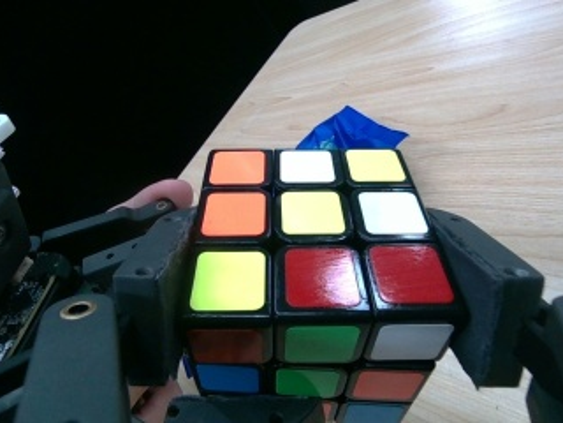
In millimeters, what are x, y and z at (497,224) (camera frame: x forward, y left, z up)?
(211, -119, -7)

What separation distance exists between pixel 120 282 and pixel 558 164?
0.774 feet

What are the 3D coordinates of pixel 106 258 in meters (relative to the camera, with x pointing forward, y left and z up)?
(0.143, 0.066, -0.018)

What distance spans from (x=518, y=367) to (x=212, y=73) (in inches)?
46.09

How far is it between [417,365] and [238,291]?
4.4 cm

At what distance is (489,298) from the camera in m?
0.07

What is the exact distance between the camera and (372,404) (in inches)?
3.75

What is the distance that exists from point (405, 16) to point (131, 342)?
45.4 cm

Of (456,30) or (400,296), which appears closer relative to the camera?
(400,296)

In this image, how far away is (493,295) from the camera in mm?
70

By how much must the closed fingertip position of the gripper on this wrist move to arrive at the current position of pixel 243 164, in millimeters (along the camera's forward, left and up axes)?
(2, 19, 23)

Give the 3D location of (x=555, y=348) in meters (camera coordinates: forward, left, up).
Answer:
(0.061, -0.043, -0.022)

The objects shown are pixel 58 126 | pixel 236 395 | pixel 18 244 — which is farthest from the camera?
pixel 58 126

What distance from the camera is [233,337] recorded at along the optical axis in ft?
0.25

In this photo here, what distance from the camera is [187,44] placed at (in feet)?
3.53

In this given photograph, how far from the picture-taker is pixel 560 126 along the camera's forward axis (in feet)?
0.74

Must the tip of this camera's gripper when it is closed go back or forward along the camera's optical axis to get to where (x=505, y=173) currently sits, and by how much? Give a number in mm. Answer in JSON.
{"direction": "forward", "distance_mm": 116}

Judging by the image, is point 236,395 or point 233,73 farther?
point 233,73

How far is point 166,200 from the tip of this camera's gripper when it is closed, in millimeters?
79

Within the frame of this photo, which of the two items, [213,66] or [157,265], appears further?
[213,66]

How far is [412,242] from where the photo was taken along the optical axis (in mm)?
88

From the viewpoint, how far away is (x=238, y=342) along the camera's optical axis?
0.08 metres

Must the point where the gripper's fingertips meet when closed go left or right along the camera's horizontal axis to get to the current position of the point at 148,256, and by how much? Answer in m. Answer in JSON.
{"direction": "left", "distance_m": 0.033}

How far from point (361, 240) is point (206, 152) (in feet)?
1.45

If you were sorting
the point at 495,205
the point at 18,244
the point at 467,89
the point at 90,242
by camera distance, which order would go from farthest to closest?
the point at 467,89 > the point at 495,205 > the point at 90,242 > the point at 18,244

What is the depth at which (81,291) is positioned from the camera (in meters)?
0.14

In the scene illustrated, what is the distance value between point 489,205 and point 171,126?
972 mm
